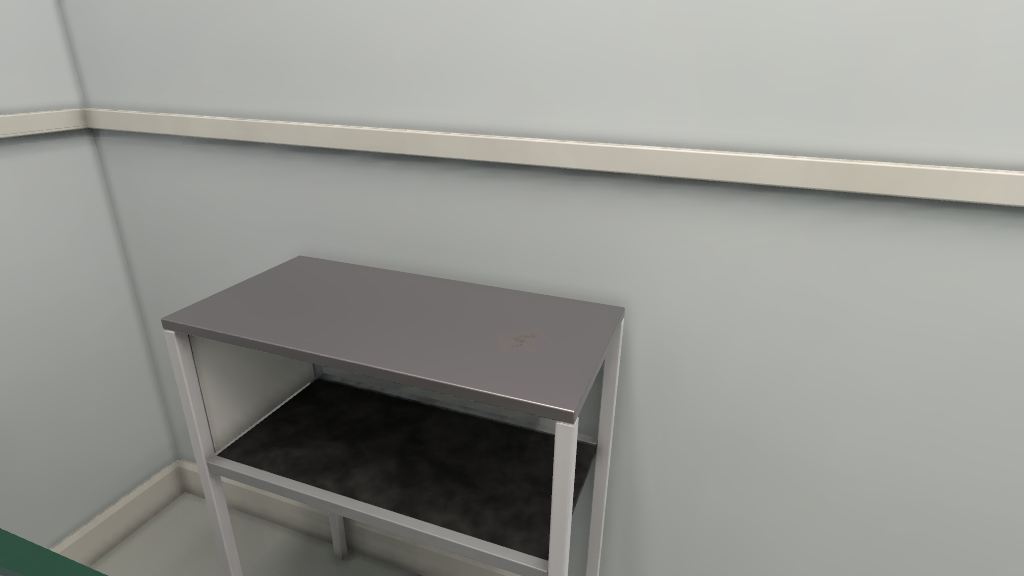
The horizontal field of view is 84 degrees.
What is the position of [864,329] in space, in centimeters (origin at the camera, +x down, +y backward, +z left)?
(5.7, -78.7, -48.4)

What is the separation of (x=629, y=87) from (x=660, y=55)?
0.182ft

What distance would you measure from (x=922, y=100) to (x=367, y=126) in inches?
30.52

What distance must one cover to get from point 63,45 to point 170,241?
0.41 m

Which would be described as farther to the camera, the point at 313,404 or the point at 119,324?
the point at 119,324

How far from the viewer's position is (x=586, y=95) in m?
0.81

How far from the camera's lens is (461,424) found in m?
1.01

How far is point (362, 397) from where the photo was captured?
1.08 m

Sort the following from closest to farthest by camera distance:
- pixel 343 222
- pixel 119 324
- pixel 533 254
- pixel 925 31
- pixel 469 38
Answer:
pixel 925 31 → pixel 469 38 → pixel 533 254 → pixel 343 222 → pixel 119 324

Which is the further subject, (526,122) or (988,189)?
(526,122)

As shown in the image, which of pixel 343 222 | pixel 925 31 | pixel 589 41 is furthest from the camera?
pixel 343 222

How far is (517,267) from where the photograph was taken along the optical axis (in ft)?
3.10

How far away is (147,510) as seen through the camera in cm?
143.0

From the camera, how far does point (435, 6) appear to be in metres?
0.84

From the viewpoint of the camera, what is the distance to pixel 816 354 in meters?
0.82

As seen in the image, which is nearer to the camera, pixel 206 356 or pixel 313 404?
pixel 206 356

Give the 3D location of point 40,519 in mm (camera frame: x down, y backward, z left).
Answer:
(487, -1205, 992)

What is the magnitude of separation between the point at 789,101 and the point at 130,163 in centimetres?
122.5

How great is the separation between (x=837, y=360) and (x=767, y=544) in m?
0.36

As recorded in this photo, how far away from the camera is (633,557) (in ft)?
3.54

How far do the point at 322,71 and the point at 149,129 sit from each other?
1.371 feet

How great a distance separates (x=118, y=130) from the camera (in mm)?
1133

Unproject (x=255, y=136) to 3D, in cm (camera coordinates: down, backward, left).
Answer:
(-26.9, -101.6, 45.5)
